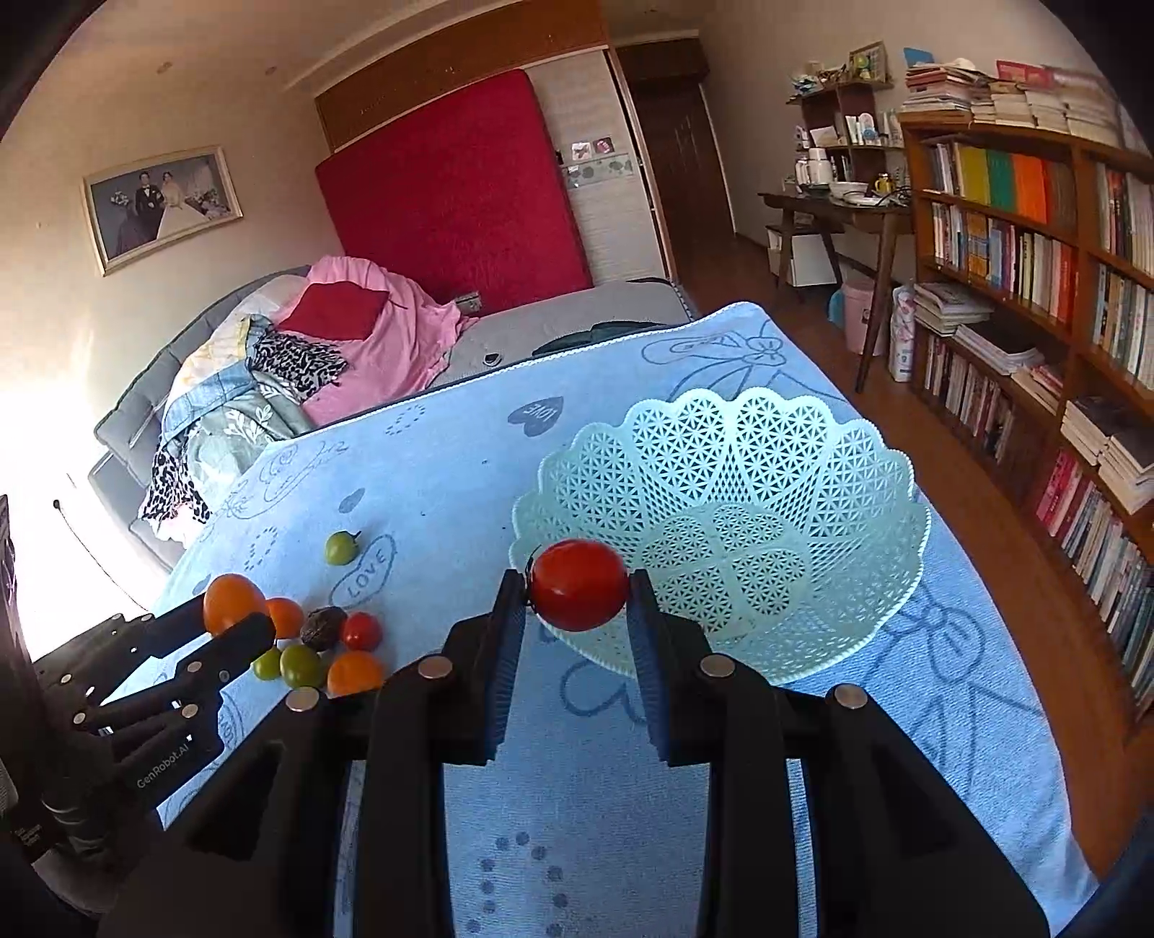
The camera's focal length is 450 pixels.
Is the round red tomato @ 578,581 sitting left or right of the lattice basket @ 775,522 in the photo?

left

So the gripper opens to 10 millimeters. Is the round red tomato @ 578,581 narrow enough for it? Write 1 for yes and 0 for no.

0

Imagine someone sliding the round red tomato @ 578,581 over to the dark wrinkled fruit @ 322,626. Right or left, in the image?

left

